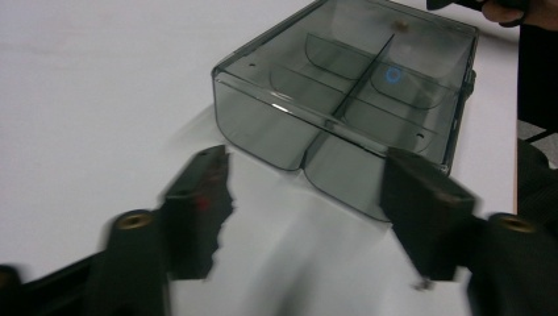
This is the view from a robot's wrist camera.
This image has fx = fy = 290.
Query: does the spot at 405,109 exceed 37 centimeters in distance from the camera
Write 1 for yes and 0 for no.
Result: 0
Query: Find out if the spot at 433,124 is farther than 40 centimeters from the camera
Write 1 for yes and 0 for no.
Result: 0
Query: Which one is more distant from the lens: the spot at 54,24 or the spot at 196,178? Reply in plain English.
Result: The spot at 54,24 is deeper.
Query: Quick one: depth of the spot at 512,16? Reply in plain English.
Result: About 31.8 centimeters.
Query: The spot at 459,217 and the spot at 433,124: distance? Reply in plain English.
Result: Roughly 16.5 centimeters in a straight line.
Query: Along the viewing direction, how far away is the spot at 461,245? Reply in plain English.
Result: 7.2 centimeters.
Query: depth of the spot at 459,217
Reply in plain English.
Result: Its depth is about 6.9 centimeters.
